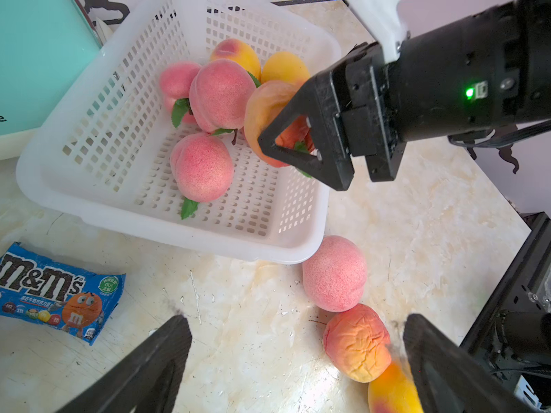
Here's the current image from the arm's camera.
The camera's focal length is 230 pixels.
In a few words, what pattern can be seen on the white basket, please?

Rows of small holes

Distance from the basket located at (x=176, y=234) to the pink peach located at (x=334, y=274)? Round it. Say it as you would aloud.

Sixteen centimetres

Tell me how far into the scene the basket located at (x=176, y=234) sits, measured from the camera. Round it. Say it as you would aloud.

Twenty centimetres

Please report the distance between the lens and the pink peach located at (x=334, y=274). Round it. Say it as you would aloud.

Twenty-five centimetres

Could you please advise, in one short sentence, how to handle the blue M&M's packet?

Please grip it gently so that the wrapper doesn't tear and the contents aren't crushed.

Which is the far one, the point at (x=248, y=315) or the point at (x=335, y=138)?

The point at (x=248, y=315)

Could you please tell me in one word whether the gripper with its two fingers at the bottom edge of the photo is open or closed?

Open

